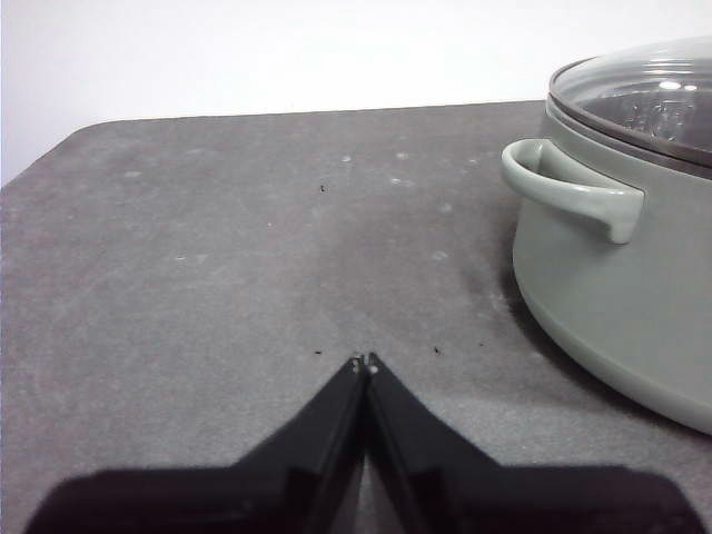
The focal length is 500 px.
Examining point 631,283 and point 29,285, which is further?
point 29,285

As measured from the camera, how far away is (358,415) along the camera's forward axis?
0.362 feet

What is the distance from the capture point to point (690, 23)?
72.7cm

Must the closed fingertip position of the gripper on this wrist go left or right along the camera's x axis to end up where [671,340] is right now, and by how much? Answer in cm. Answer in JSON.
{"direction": "right", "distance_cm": 14.0}

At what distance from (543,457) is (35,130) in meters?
0.823

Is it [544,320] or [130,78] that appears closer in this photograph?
[544,320]

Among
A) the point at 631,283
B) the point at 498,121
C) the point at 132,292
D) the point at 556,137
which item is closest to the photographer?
the point at 631,283

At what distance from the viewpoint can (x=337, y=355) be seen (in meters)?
0.315

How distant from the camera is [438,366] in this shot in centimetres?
30.4

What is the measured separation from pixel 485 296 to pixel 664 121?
0.170 metres

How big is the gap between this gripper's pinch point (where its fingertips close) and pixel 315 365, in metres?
0.180

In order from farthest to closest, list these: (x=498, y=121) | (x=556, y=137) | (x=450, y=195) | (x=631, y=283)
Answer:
(x=498, y=121)
(x=450, y=195)
(x=556, y=137)
(x=631, y=283)

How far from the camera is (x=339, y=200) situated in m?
0.501

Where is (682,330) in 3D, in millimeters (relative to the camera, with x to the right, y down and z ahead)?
(142, 28, 226)

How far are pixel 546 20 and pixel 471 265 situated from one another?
50.7cm

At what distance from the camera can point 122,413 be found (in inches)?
11.09

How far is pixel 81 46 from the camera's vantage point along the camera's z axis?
0.701 m

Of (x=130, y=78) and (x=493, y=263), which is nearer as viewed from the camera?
(x=493, y=263)

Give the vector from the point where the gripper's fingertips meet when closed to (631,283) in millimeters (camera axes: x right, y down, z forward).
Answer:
(125, -20, 105)

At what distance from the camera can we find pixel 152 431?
27.1 centimetres

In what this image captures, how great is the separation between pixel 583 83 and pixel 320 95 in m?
0.499

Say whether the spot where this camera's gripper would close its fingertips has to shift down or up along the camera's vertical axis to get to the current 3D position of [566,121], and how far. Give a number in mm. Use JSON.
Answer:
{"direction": "up", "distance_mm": 100}

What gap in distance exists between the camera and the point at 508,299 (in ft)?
1.172

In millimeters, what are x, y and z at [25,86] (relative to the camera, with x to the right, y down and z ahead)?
(-484, -259, 722)

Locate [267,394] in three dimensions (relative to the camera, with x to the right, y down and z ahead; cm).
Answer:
(-5.5, 7.3, 28.9)

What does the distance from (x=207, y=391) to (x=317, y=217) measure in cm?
22.0

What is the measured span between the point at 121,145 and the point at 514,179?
1.933 feet
